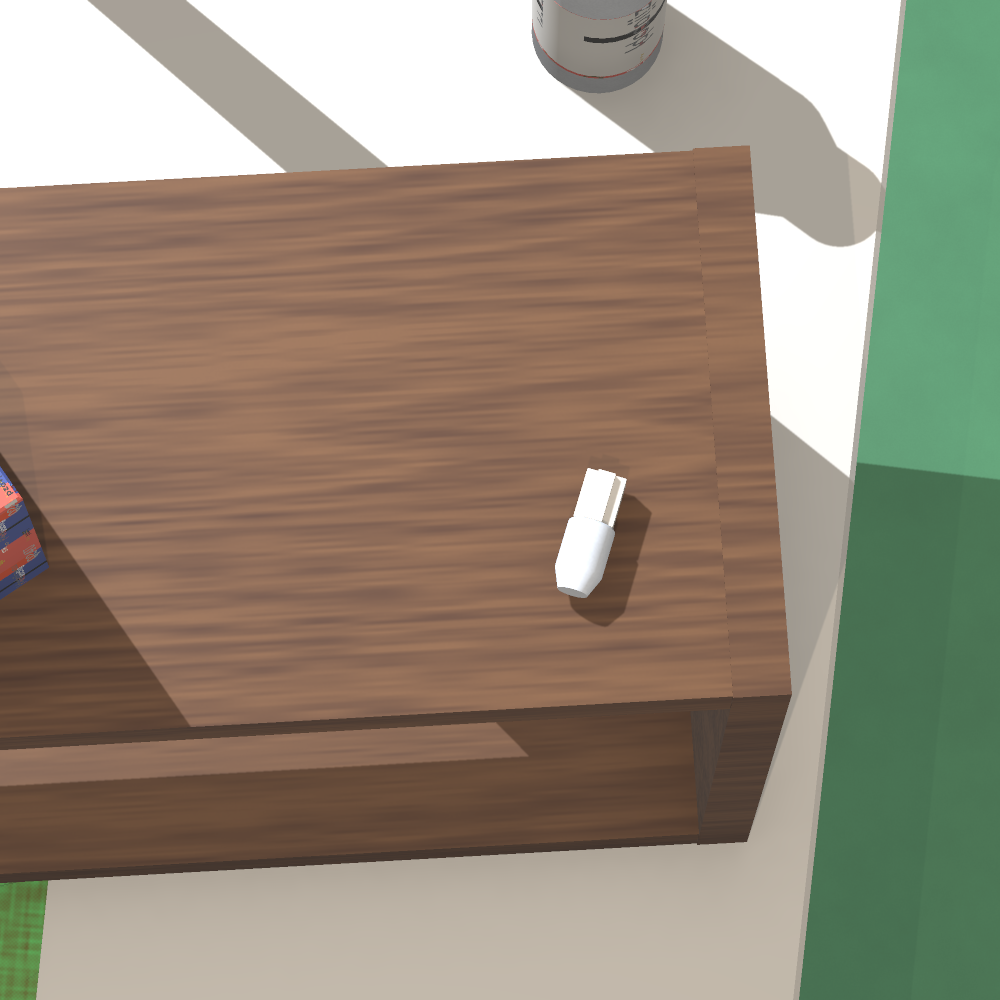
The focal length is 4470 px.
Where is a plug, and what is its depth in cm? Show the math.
Location: (589, 534)
Edge pixels: (571, 595), (607, 472)
Size in the image = √((607 − 571)² + (595 − 472)²) = 128 px
True size ≈ 3.7 cm
Depth = focal length × true size / size in the image = 4470 × 3.7 / 128 = 129.2 cm
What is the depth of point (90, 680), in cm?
126.8
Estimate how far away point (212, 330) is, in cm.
129.5
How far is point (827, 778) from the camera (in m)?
2.314
